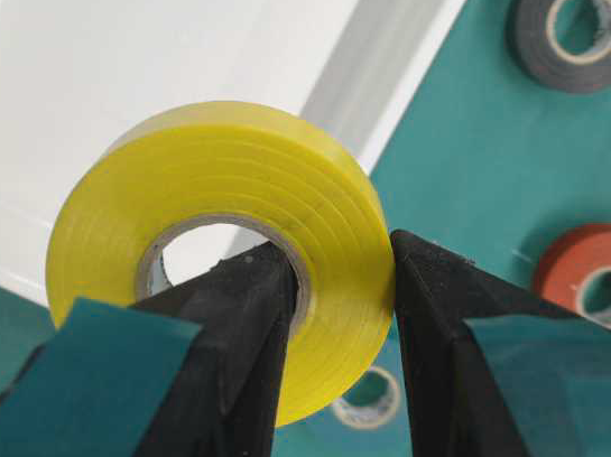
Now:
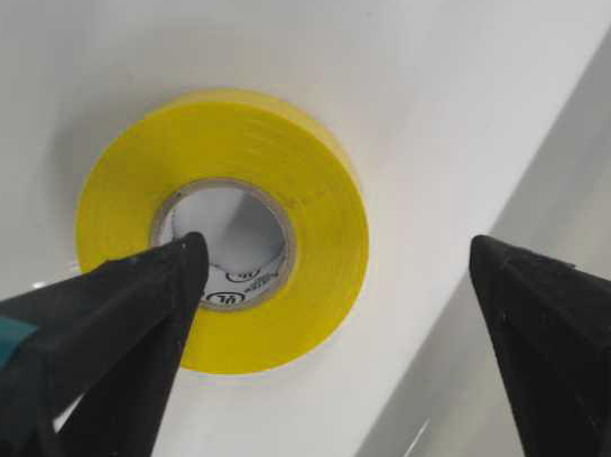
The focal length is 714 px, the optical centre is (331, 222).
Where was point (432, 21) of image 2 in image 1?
out of view
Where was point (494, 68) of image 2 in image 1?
[312, 0]
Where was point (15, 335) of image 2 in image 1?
on the gripper
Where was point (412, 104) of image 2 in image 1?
[269, 17]
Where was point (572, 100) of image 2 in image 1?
[353, 19]
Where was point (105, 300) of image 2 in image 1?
on the gripper
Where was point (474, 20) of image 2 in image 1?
out of view
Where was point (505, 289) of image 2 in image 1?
on the gripper
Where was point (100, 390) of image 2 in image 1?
on the gripper
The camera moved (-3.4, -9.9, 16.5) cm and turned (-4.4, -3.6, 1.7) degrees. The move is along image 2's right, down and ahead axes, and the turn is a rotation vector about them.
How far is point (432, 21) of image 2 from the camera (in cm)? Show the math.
Same point in image 1: out of view, so can't triangulate
Depth by eye ≈ 18.0 cm
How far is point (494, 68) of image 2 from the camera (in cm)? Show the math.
Same point in image 1: (312, 0)
Lens distortion: small
Without the rotation = (312, 0) rotated by (4.4, 3.6, -1.7) degrees = (349, -62)
Disparity in x = 349 - 494 = -145 px
Pixels from centre = 349 - 331 = 18 px
Depth = (focal length × move right - pixels from centre × move ahead) / disparity = (714 × (-3.4) - 18 × 16.5) / (-145) = (-2427.6 - 297) / (-145) = -2724.6 / (-145) = 18.8 cm
